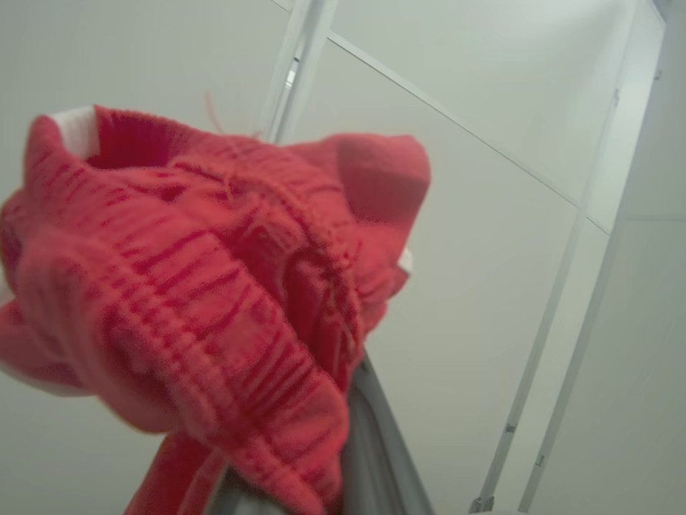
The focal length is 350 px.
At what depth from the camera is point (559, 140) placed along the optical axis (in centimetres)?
90.1

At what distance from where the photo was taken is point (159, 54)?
52.1 cm

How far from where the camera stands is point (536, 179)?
893 mm

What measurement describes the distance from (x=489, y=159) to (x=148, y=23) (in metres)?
0.762

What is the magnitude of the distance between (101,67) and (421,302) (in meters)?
0.757

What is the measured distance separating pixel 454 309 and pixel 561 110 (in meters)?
0.556

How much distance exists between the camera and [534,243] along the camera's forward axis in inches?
36.20

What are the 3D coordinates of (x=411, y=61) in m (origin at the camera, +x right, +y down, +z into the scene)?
(0.139, -0.403, 0.726)

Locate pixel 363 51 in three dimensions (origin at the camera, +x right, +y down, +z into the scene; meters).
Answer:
(0.038, -0.394, 0.671)

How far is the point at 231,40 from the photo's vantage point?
1.847ft

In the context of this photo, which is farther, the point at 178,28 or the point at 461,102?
the point at 461,102

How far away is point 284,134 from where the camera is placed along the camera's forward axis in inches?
24.64

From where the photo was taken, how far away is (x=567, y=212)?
0.946m

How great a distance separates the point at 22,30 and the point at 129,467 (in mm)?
736

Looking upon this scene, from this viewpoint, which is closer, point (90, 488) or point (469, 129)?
point (90, 488)

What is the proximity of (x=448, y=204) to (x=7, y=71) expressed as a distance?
825mm

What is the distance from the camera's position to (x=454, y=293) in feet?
2.928

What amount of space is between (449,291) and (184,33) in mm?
765

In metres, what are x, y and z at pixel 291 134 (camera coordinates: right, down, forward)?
(-0.094, -0.224, 0.633)

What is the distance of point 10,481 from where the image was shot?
1.679 ft

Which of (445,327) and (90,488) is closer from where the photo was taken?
(90,488)
